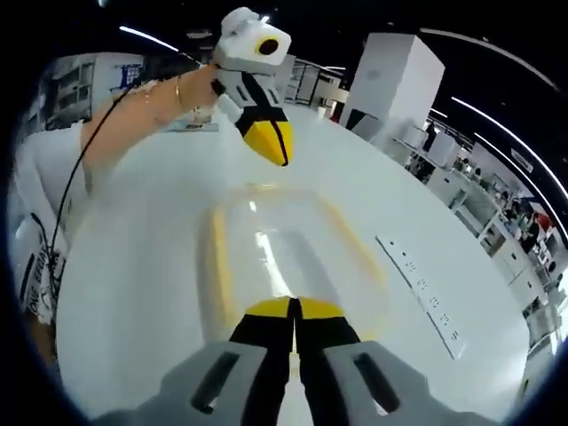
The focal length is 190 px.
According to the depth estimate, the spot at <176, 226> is 24.1 cm from the camera.
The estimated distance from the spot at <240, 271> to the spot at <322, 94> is 680.2 cm.
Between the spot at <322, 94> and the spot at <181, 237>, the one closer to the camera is the spot at <181, 237>.
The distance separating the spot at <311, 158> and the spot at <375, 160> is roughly 39.3 cm.
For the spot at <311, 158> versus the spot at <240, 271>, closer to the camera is the spot at <240, 271>.
